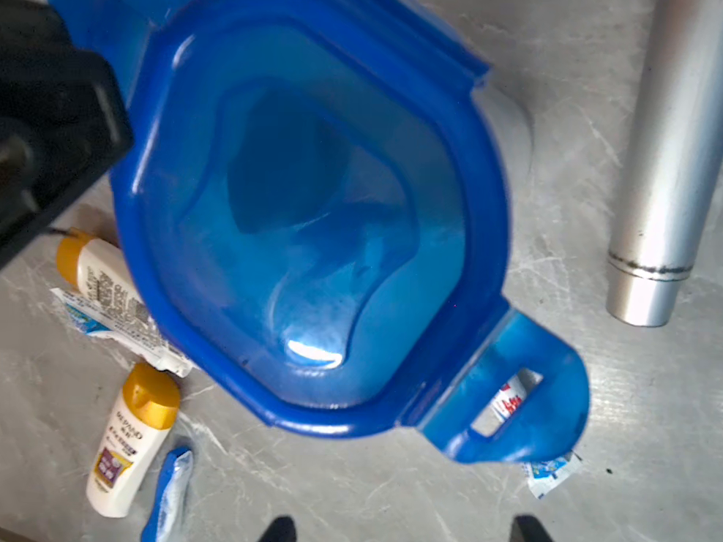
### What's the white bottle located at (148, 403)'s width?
3.6 cm

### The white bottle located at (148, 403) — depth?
31.2 cm

